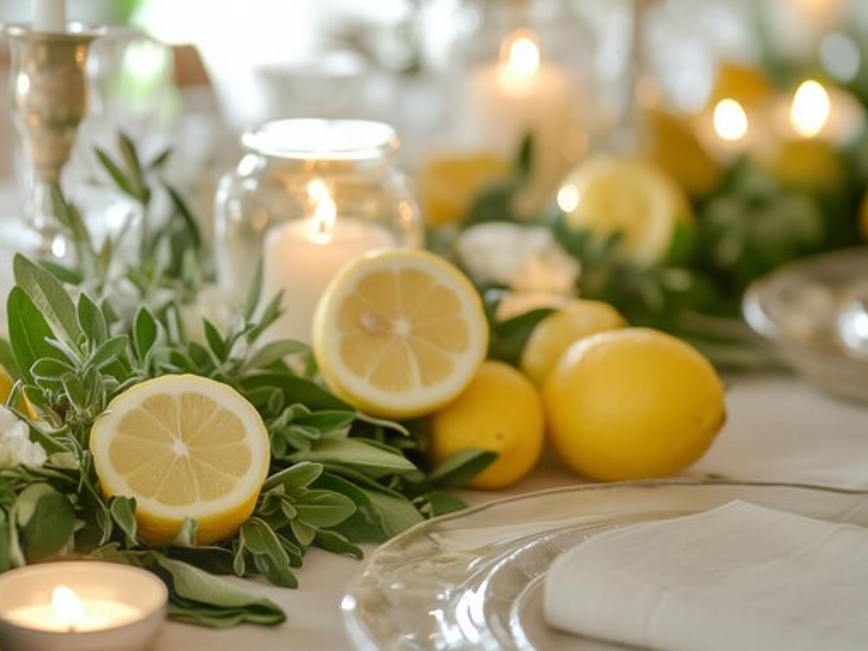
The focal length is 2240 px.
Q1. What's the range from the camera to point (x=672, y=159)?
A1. 1394 millimeters

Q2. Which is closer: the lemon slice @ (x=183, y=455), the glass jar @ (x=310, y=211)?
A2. the lemon slice

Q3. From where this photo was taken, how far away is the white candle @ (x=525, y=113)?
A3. 1458 millimeters

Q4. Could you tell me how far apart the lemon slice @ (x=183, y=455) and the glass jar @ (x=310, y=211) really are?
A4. 233 millimeters

